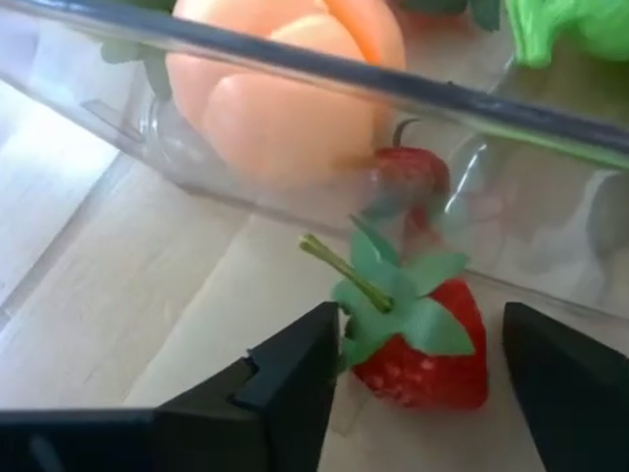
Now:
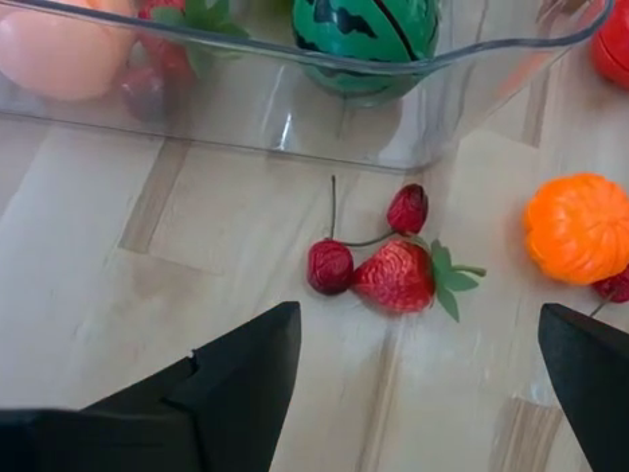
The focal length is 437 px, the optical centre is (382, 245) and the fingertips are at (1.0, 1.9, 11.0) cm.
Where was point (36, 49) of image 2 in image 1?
[259, 124]
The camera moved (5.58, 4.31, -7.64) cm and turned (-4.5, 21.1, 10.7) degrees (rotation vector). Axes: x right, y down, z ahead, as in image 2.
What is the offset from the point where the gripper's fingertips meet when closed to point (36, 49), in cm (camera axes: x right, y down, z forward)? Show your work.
In image 1: (259, 124)
Lens distortion: small
With the camera's turn undone = (259, 124) rotated by (4.5, -21.1, -10.7) degrees = (17, 104)
Disparity in y = 104 - 49 = 55 px
Pixels from centre = 104 - 245 = -141 px
Depth = (focal length * move down - pixels from centre * move ahead) / disparity = (437 * 4.31 - (-141) * (-7.64)) / 55 = (1883.47 - 1077.24) / 55 = 806.23 / 55 = 14.7 cm
Right of the camera: about -11.9 cm
Down from the camera: about -6.7 cm
From the fingertips = (right, down, depth) - fingertips = (-11.9, -6.7, 14.7) - (1.0, 1.9, 11.0) = (-12.9, -8.6, 3.7) cm
Between the fingers? no
